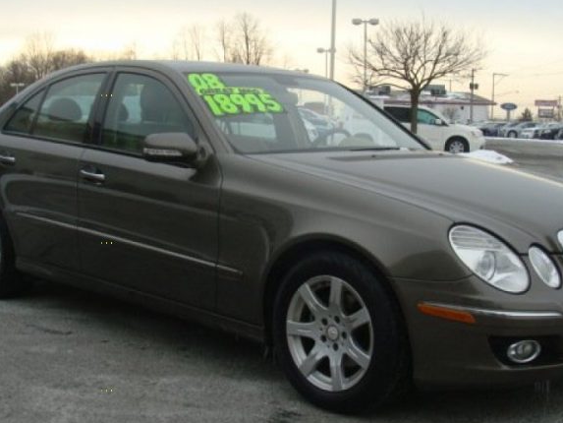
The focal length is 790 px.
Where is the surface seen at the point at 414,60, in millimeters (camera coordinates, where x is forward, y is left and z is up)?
(35142, -5929, 6741)

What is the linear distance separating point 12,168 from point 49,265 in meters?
0.72

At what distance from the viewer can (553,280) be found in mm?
3200

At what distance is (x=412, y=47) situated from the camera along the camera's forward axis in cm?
3550

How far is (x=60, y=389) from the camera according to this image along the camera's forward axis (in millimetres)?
3767

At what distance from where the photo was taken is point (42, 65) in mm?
64650

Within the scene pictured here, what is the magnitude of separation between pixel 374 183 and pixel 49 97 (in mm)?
2615

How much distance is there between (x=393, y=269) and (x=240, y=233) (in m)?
0.86

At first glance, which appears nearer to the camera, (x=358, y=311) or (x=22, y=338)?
(x=358, y=311)

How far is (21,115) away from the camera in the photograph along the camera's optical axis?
17.6 feet

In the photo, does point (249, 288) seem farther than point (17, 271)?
No

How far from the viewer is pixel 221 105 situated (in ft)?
13.9

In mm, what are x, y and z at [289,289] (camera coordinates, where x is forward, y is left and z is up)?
(3580, -36, -352)

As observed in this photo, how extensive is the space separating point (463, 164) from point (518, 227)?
39.5 inches

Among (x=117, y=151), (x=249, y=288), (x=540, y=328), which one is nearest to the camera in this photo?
(x=540, y=328)

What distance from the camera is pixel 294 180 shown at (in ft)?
12.1

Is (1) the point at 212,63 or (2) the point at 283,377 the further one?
(1) the point at 212,63

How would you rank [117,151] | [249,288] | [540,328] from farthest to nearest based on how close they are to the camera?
1. [117,151]
2. [249,288]
3. [540,328]

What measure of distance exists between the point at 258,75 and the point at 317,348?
1.87 metres

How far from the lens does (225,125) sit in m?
4.15

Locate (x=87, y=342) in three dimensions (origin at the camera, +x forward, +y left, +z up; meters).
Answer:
(4.51, 1.09, -0.74)

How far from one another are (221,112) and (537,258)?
6.00 feet

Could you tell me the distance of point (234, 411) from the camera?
3.52 meters
